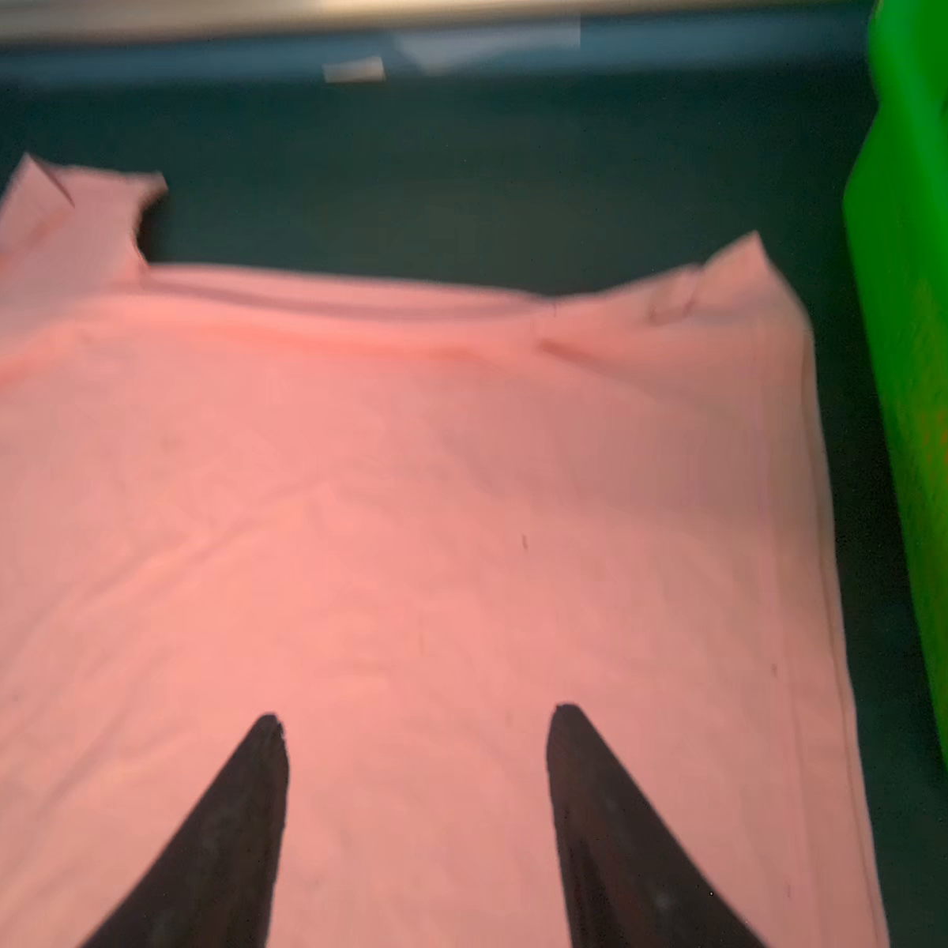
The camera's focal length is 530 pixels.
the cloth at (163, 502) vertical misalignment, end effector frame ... 77 mm down
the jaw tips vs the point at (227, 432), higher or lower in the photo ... lower
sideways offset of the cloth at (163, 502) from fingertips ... 135 mm left
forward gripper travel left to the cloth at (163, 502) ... 201 mm
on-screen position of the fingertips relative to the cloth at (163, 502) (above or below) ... below
